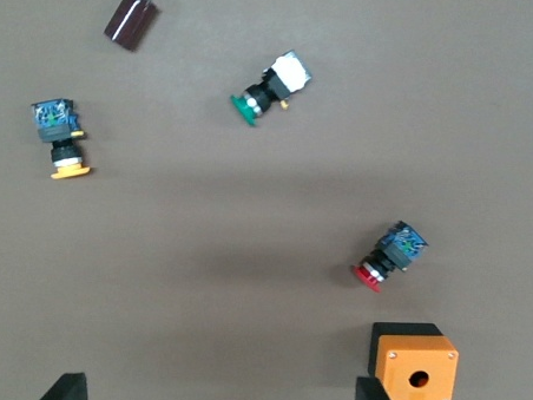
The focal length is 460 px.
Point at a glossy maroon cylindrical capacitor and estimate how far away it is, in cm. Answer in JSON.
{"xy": [130, 23], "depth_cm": 43.4}
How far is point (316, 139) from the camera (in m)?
0.486
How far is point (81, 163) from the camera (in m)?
0.493
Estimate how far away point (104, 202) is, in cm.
50.4
